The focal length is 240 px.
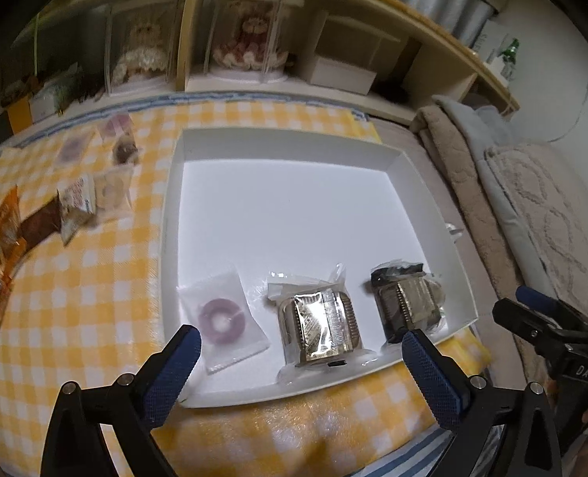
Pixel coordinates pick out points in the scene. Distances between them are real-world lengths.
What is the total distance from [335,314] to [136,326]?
15.9 centimetres

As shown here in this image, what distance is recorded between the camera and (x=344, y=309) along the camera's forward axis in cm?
18.9

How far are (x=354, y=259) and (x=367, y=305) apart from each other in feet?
0.165

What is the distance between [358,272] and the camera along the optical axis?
24.5 cm

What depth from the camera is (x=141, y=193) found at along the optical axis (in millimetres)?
226

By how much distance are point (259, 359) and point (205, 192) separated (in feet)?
0.559

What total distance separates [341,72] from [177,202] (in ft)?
1.502

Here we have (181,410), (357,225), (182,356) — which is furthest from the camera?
(357,225)

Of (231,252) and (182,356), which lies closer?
(182,356)

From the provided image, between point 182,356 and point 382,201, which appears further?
point 382,201

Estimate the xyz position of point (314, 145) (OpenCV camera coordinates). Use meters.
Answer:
(0.024, -0.112, 0.288)

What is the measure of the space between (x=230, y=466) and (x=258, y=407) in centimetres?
5.6

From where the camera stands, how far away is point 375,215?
0.969ft

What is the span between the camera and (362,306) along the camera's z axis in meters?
0.226

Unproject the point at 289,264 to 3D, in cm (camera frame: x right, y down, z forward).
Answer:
(-0.4, 2.3, 23.0)

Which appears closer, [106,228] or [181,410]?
[181,410]

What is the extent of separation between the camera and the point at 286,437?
0.146 meters

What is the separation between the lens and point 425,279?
230 mm

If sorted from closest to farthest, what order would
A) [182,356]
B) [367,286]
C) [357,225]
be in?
[182,356] → [367,286] → [357,225]

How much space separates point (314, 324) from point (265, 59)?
465 millimetres

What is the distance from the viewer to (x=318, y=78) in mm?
463

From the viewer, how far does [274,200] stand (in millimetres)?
265

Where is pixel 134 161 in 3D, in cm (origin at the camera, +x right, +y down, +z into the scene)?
(-18.7, -9.5, 24.4)
